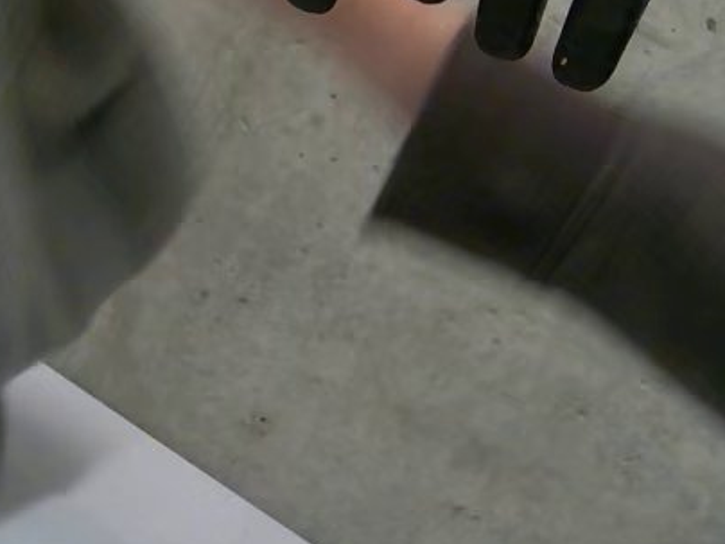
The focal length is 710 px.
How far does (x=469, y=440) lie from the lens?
67.8cm

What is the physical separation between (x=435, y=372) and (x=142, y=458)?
28.5 centimetres

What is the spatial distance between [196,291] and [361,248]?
0.169 meters

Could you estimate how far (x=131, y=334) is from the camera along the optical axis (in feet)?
2.291

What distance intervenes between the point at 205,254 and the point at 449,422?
28.3 cm

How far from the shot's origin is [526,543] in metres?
0.680

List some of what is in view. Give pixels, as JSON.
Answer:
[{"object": "dark sleeve", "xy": [655, 288]}]

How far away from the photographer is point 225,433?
0.697 metres

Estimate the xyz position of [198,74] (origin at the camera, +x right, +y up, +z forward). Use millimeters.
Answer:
(-161, 194, 674)

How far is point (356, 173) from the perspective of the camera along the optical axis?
66.8 cm

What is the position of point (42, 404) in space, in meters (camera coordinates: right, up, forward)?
(-0.295, -0.123, 0.630)

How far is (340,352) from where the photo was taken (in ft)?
2.238

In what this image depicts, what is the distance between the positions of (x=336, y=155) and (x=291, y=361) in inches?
7.99

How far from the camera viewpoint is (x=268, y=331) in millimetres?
686

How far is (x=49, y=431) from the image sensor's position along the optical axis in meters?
0.597
